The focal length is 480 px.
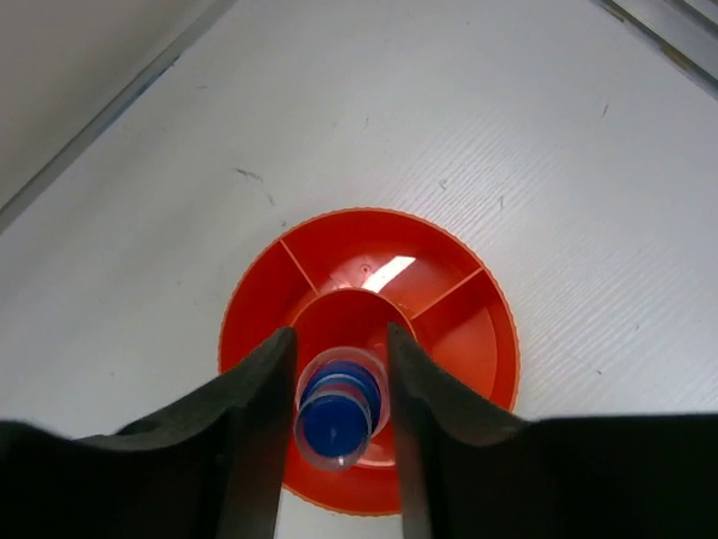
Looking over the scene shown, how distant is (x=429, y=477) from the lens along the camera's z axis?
66mm

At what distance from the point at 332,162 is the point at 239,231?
0.087 metres

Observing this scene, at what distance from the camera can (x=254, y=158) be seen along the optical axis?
0.368 metres

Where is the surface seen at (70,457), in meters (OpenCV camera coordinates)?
(-0.025, 0.016, 0.040)

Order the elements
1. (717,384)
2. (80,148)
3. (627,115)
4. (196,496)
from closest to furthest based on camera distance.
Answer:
1. (196,496)
2. (717,384)
3. (627,115)
4. (80,148)

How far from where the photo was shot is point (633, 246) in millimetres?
306

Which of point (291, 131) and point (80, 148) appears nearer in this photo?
point (291, 131)

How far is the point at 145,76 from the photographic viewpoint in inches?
15.88

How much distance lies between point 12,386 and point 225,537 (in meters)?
0.406

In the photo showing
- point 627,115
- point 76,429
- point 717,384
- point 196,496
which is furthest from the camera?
point 76,429

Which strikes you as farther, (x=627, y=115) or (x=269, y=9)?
(x=269, y=9)

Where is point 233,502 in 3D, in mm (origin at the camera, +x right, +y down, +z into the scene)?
(-21, 38, 77)

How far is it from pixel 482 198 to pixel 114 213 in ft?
0.948

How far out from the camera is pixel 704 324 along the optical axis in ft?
0.958

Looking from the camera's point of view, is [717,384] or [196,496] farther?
[717,384]

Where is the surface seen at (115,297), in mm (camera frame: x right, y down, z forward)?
(-192, 22, 375)

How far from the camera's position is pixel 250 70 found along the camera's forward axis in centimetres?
38.1

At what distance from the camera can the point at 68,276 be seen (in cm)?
38.6

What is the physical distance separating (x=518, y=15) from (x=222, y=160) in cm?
24.5

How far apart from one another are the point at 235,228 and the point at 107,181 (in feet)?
0.410

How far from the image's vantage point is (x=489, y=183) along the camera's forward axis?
33.0cm

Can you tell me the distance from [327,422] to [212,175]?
28.8 centimetres

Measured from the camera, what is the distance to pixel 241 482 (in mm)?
82
